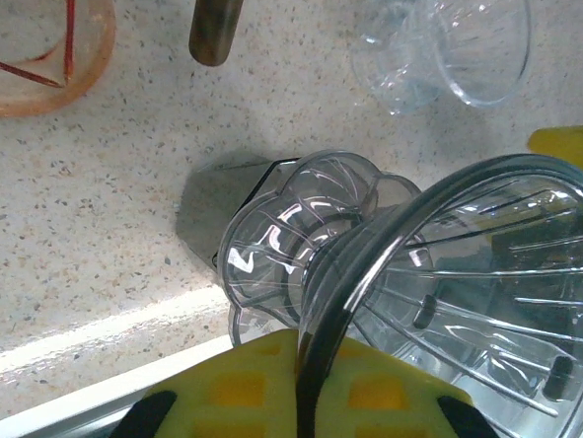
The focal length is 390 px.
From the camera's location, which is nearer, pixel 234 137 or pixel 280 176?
pixel 280 176

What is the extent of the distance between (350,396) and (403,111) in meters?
0.296

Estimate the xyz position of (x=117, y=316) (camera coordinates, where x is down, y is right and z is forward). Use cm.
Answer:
(5.9, -10.6, 23.7)

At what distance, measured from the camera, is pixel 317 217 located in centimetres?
15.8

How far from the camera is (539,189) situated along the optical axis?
0.117 metres

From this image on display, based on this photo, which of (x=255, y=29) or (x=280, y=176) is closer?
(x=280, y=176)

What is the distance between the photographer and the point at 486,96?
260mm

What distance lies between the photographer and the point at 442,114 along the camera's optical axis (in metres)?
0.345

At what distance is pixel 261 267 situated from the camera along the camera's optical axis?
0.160 m

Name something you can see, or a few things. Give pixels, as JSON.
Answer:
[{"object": "smoky clear dripper", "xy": [477, 301]}]

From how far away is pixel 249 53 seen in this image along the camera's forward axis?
0.836 feet

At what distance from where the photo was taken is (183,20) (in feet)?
0.765

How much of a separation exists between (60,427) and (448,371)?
0.223 m

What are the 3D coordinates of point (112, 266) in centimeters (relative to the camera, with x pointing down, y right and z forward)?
(2.9, -10.7, 23.2)

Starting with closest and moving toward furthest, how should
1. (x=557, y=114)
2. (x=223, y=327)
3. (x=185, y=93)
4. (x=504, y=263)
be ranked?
(x=504, y=263) < (x=185, y=93) < (x=223, y=327) < (x=557, y=114)

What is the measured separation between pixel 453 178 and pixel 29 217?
8.55 inches

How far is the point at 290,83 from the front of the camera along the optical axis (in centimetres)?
27.1

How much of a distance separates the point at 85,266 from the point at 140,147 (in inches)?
3.02
